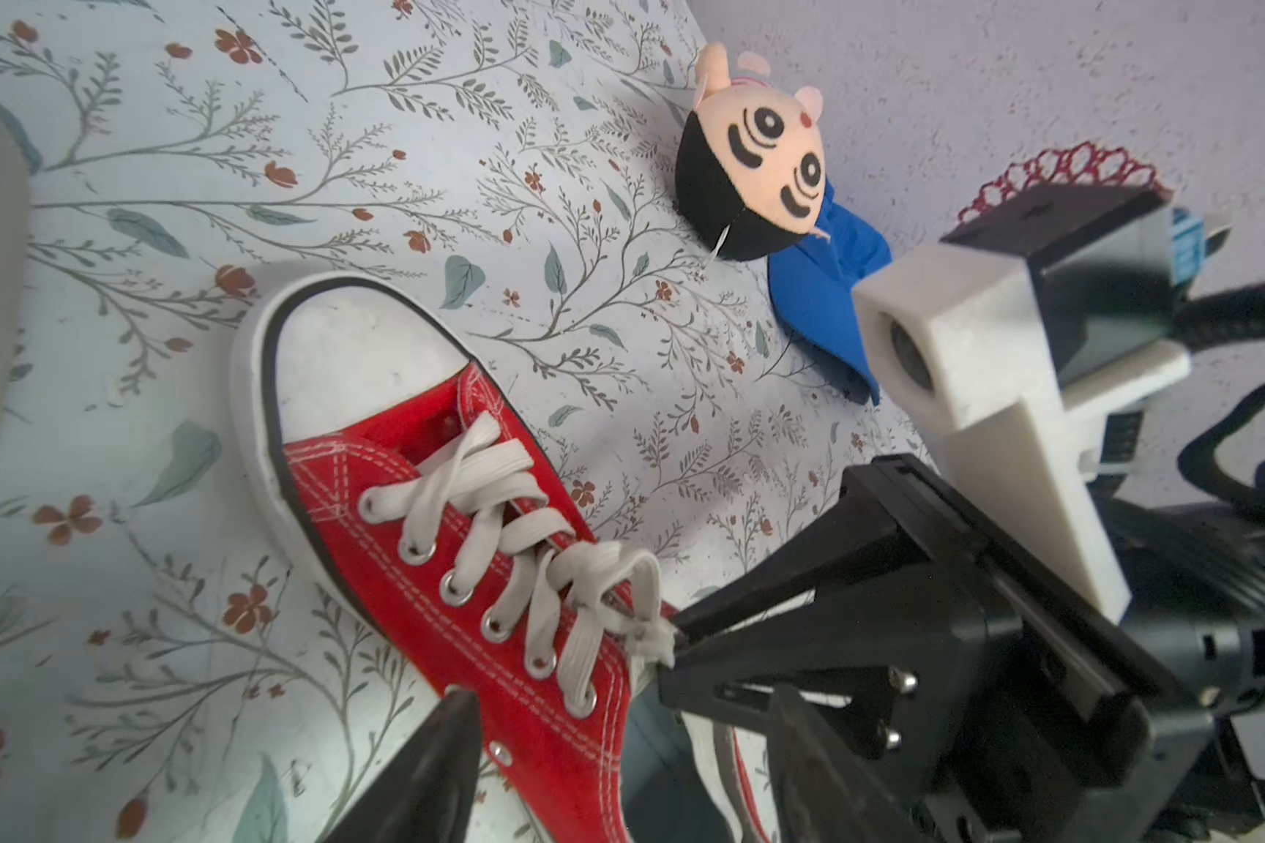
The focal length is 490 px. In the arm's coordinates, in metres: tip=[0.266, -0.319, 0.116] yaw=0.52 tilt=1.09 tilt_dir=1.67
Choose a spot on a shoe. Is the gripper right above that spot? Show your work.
Shoe: pixel (416, 504)
Going straight down, the gripper lands at: (445, 710)
Error right in the picture ≈ -0.031 m
Error up in the picture ≈ 0.052 m
Picture right, in the arm's axes = (cos(yaw), sin(yaw)) = (cos(0.52), sin(0.52)) = (0.868, 0.497)
Picture up, in the arm's axes = (-sin(yaw), cos(yaw)) = (-0.497, 0.868)
Move = error right × picture right + error up × picture up = -0.031 × (0.868, 0.497) + 0.052 × (-0.497, 0.868) = (-0.053, 0.030) m
New position = tip + move = (0.266, -0.319) + (-0.053, 0.030) = (0.213, -0.289) m
Distance to move = √((-0.053)² + 0.030²) = 0.061 m
Lined up (within 0.02 m)? 0.061 ≥ 0.02, so no
